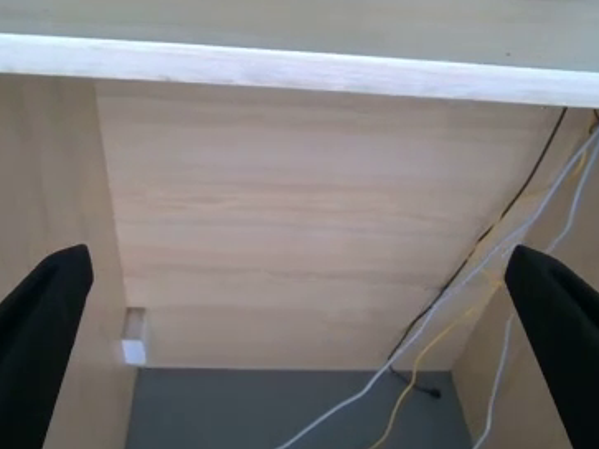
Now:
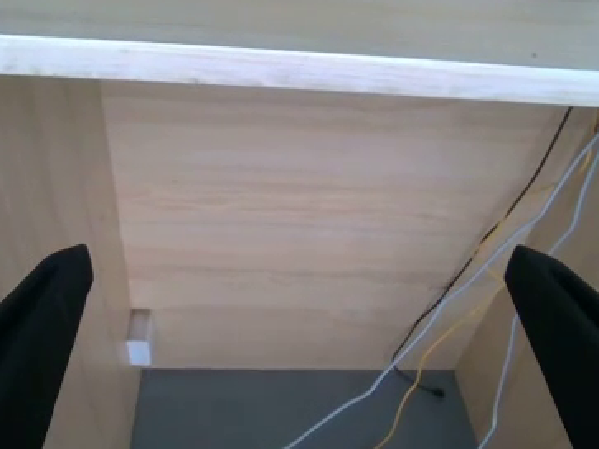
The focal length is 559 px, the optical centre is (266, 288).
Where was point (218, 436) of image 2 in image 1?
[213, 436]
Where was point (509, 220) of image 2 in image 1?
[504, 222]
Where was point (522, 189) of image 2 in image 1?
[517, 190]
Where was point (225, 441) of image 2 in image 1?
[220, 441]
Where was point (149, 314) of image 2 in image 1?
[144, 313]
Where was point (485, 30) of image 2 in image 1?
[463, 30]
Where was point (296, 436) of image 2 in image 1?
[291, 436]
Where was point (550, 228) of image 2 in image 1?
[545, 229]
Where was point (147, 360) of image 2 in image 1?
[142, 359]
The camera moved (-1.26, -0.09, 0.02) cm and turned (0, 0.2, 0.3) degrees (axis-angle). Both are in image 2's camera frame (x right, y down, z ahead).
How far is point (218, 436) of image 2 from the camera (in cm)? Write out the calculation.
Match in image 1: (213, 436)
Lens distortion: small
Corrected for the turn = (213, 436) rotated by (0, -0.2, -0.3) degrees = (212, 436)
Parallax in x = 212 − 218 = -6 px, too small to triangulate
Depth ≈ 115.3 cm
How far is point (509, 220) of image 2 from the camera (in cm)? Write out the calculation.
Match in image 1: (504, 222)
Lens distortion: small
Corrected for the turn = (504, 222) rotated by (0, -0.2, -0.3) degrees = (501, 221)
Parallax in x = 501 − 509 = -8 px, too small to triangulate
Depth ≈ 96.0 cm
